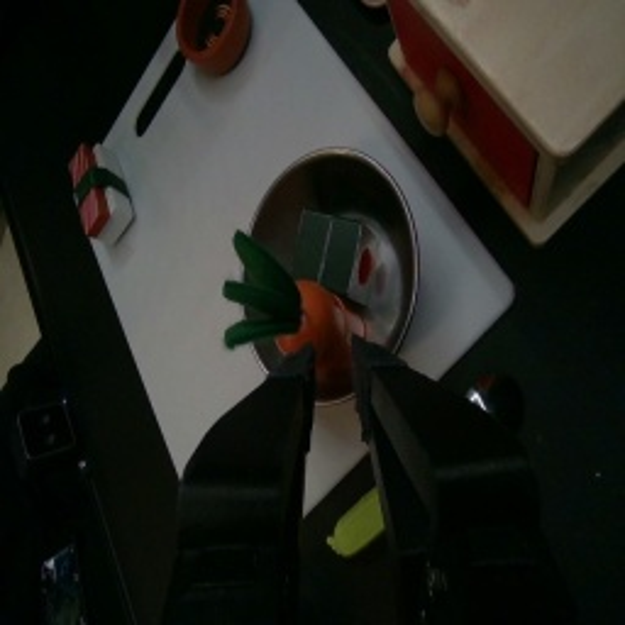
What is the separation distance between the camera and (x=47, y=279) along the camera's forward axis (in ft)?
1.451

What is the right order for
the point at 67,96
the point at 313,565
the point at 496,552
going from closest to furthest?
the point at 496,552
the point at 313,565
the point at 67,96

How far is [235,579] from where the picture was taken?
0.220ft

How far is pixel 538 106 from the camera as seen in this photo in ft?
0.467

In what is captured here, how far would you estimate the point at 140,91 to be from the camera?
0.391 metres

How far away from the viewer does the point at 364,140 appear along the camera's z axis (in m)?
0.283

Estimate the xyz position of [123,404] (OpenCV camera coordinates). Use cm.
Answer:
(-18.3, 6.6, 37.0)

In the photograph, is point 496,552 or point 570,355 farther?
point 570,355

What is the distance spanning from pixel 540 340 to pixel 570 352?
1.6cm

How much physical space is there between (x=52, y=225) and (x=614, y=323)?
53.7 centimetres

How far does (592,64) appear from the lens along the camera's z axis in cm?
13.6

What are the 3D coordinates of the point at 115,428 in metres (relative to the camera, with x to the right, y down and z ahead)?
(-0.191, 0.084, 0.372)

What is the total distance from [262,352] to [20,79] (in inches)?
20.15

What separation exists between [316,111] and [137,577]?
34.1 cm

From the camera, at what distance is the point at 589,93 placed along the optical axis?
136 mm

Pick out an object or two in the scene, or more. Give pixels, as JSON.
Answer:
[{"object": "carrot", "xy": [299, 313]}]

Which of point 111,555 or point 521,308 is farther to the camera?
point 111,555

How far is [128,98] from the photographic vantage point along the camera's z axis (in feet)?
1.315
